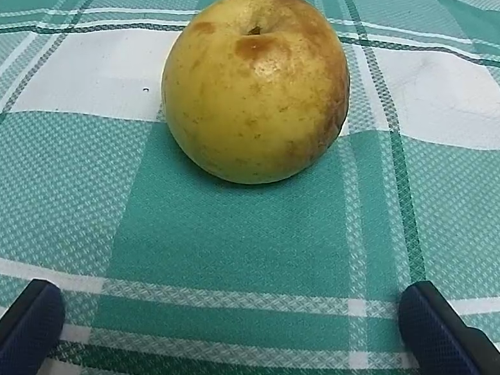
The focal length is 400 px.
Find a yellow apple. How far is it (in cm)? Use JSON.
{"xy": [256, 89], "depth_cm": 10.5}
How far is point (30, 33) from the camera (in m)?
0.22
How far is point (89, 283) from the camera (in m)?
0.11
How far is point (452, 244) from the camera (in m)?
0.12
